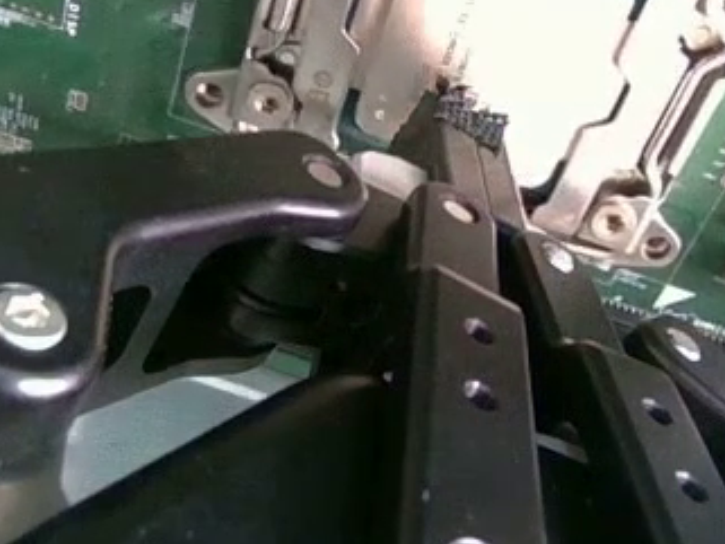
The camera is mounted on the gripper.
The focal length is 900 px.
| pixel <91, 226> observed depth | 85 mm |
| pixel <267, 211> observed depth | 102 mm |
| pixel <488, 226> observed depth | 123 mm |
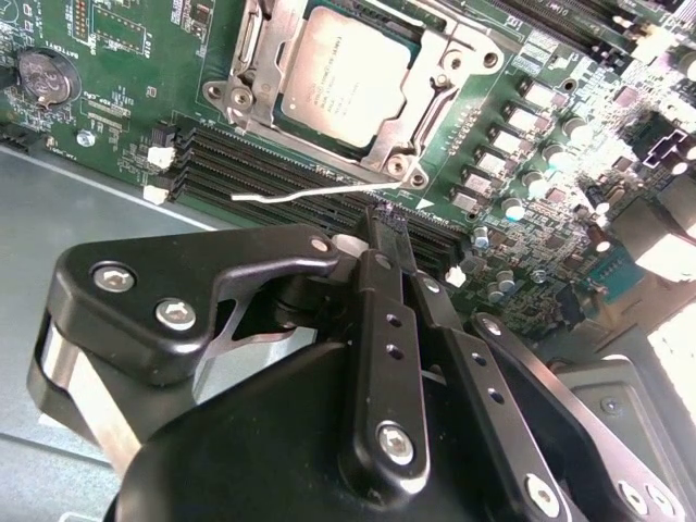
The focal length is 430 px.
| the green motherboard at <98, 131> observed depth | 195 mm |
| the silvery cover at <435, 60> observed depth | 154 mm |
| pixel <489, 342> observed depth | 109 mm |
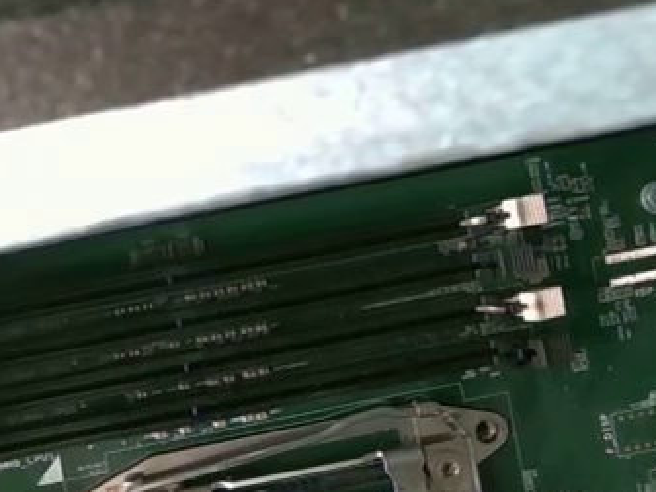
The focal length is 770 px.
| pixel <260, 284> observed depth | 182 mm |
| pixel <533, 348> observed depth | 180 mm |
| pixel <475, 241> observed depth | 188 mm |
